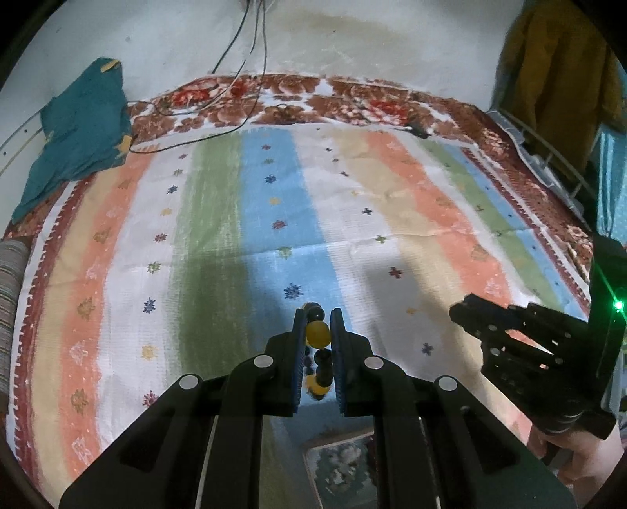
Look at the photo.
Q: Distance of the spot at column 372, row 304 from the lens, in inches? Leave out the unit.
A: 11.4
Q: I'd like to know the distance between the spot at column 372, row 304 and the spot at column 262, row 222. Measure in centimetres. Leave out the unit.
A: 19.7
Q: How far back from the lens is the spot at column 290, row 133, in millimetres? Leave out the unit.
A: 532
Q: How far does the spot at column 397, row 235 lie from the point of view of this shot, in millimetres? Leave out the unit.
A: 363
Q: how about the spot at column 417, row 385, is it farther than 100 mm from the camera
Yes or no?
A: No.
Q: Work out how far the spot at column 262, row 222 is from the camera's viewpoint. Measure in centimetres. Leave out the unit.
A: 35.2
